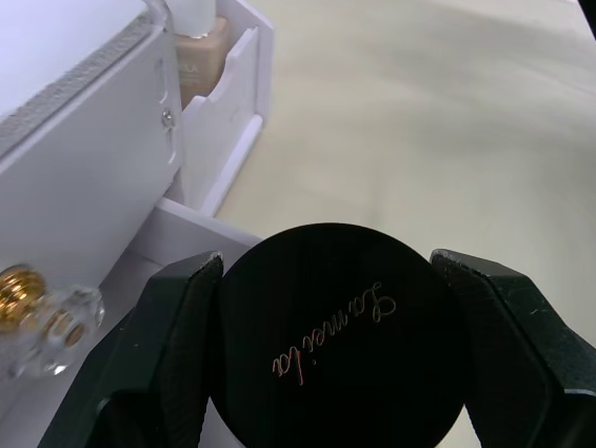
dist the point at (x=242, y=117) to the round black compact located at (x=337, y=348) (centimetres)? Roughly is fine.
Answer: 17 centimetres
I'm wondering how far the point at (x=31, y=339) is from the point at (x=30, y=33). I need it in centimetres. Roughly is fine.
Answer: 7 centimetres
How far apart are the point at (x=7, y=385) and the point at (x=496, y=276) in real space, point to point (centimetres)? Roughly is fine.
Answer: 10 centimetres
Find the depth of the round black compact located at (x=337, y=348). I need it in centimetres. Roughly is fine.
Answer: 8 centimetres
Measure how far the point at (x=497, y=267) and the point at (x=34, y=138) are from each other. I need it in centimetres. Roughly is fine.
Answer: 9 centimetres
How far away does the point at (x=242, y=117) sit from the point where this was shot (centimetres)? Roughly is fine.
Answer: 23 centimetres
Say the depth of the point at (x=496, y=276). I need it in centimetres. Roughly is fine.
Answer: 7 centimetres
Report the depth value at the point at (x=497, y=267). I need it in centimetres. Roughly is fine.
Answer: 8 centimetres
